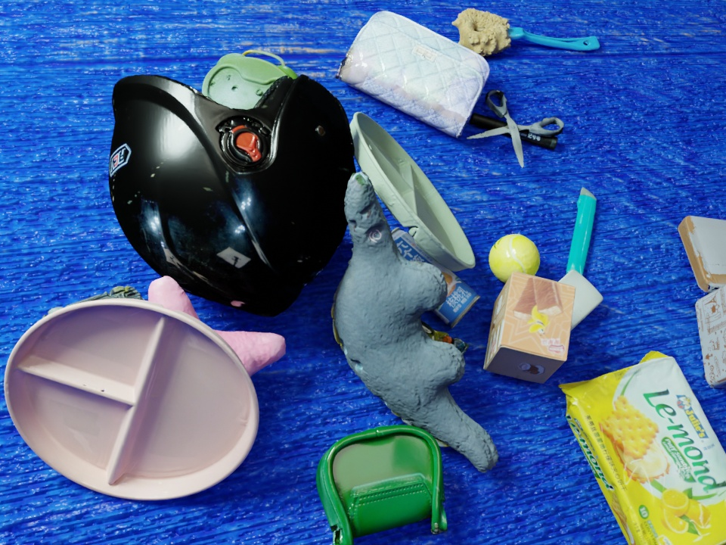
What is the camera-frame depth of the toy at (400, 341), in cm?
76.4
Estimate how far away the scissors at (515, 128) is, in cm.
99.1
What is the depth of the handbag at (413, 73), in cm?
98.1
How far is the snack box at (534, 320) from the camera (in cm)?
81.6
